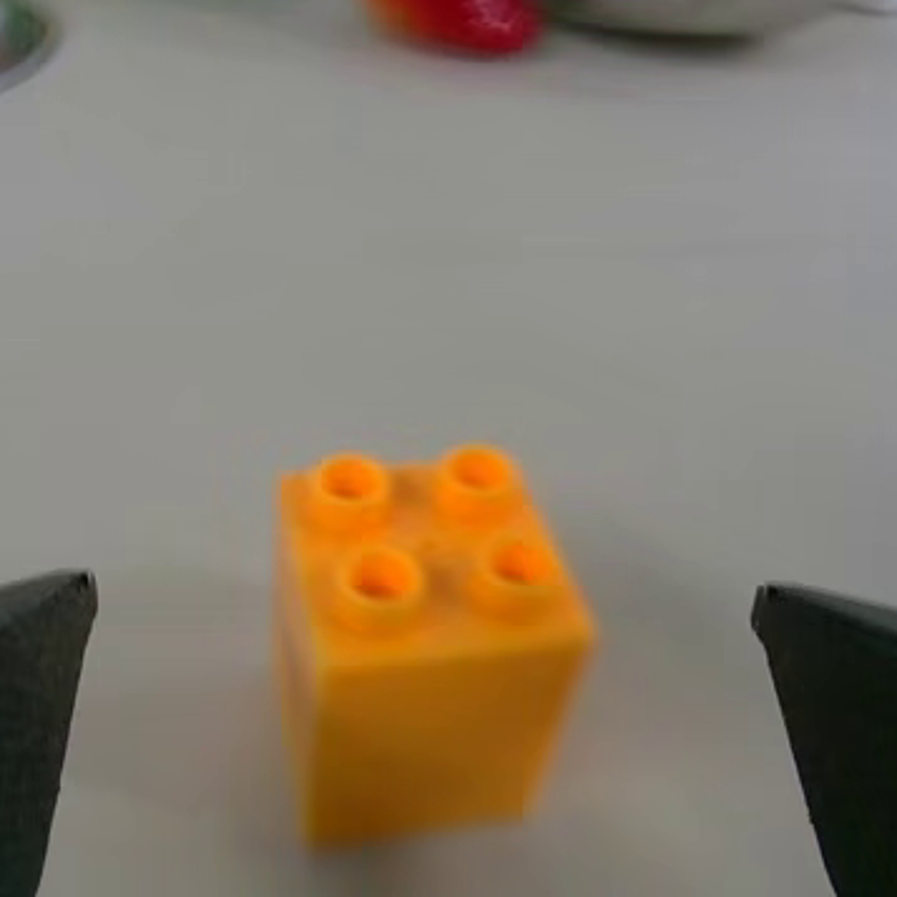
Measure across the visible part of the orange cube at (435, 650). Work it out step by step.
Physical span: about 4.9 cm
Edges: (418, 463), (452, 824)
Span in pixels = sqrt((452 - 418)^2 + (824 - 463)^2) = 363 px
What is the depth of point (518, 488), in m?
0.128
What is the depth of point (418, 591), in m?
0.115
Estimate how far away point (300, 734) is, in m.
0.125
